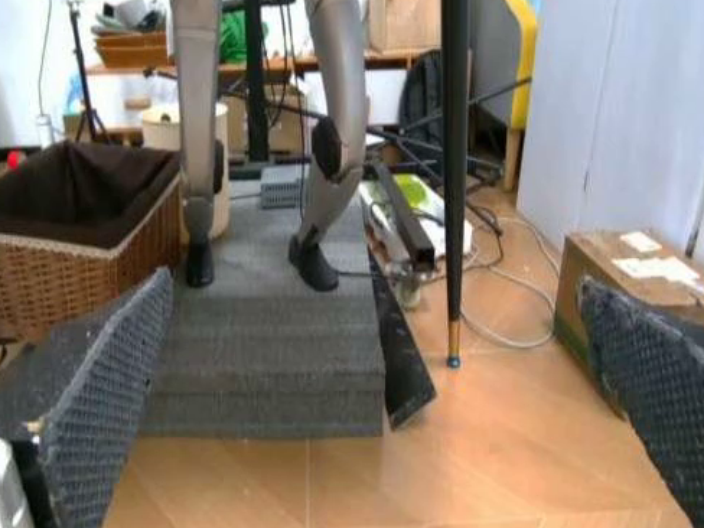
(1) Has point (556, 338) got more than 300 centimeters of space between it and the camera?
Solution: no
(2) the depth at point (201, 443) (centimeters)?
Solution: 92.4 centimeters
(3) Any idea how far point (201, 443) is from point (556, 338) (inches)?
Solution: 35.0 inches
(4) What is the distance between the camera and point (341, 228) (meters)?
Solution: 1.445 meters
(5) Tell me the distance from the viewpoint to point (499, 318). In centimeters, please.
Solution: 128.9 centimeters
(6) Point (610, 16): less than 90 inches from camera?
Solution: yes
